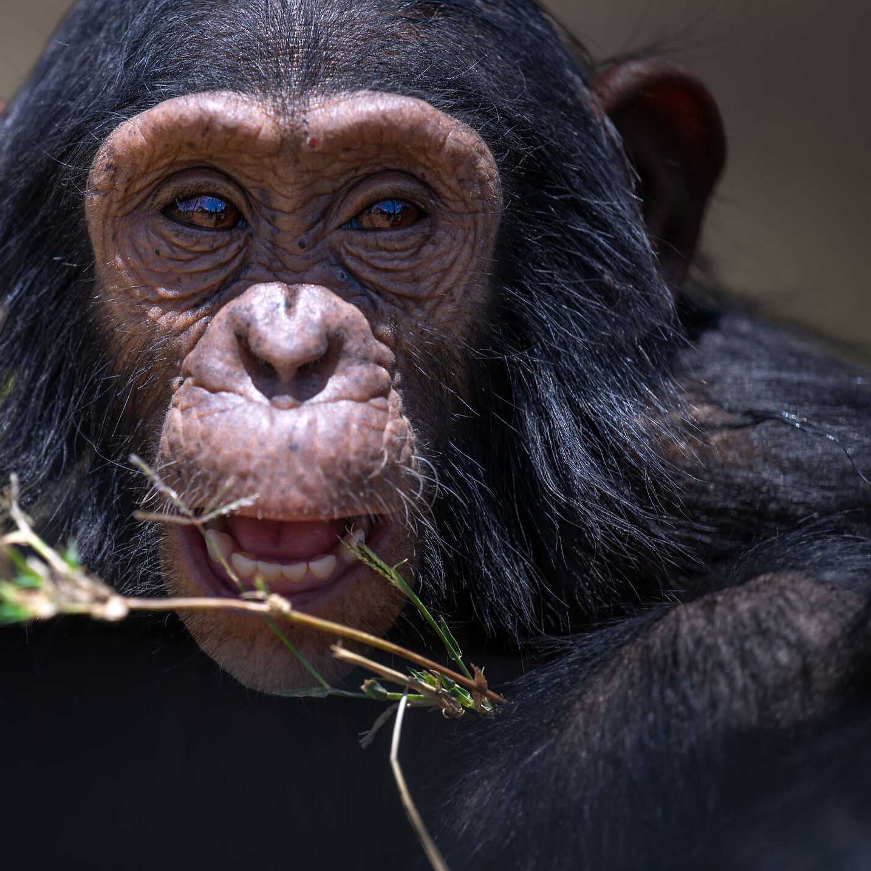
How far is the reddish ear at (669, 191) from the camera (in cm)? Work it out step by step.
Edge pixels: (596, 76), (677, 294)
True size ~ 6.0 cm
Size in the image = sqrt((677 - 596)**2 + (294 - 76)**2) = 233 px
Focal length ~ 8090 px
Depth = focal length * true size / size in the image = 8090 * 6.0 / 233 = 208.3 cm
